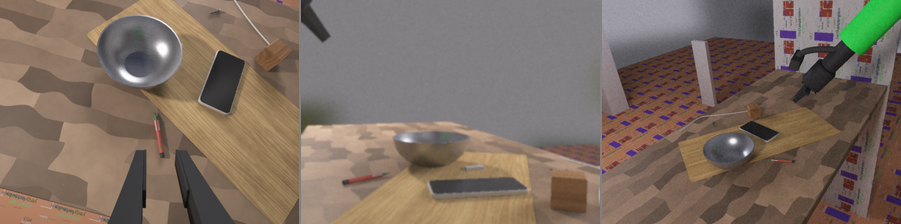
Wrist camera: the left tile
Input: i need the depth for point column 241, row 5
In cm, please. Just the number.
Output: 47.4
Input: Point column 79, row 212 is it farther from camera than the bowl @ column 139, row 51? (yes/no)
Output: yes
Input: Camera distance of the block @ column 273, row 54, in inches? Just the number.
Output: 14.9
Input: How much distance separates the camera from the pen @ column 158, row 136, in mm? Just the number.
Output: 333
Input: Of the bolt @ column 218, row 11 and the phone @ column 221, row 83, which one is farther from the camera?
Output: bolt
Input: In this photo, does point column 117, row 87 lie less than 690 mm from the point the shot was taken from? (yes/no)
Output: yes
